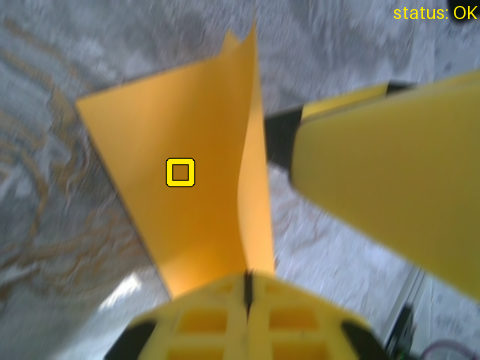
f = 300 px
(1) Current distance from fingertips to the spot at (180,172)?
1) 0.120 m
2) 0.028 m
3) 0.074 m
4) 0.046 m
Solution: 4
